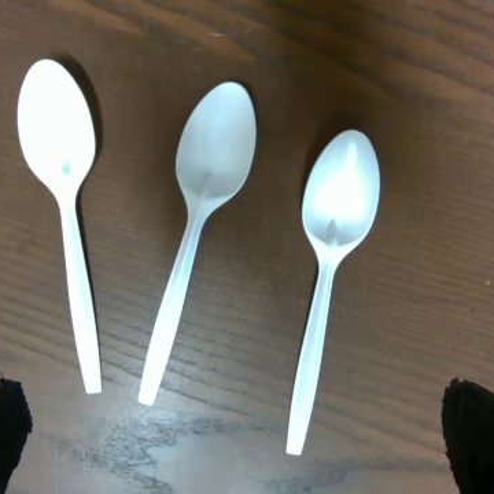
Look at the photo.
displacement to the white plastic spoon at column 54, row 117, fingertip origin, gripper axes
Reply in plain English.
Shift 3.4 in to the left, 1.3 in up and 6.2 in forward.
